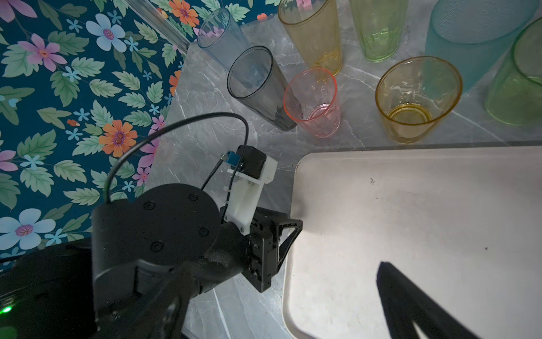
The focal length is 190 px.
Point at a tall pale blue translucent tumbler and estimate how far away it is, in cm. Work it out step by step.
Position in the image: (223, 41)
Endpoints: (208, 54), (236, 23)
Size in pixels = √((236 − 208)² + (54 − 23)²) = 42 px
Real size ≈ 7.4 cm
Distance from the camera = focal length × real size ÷ size in pixels = 190 × 7.4 ÷ 42 = 33.5 cm
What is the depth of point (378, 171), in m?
0.30
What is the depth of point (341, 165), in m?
0.32
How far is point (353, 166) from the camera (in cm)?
31.5
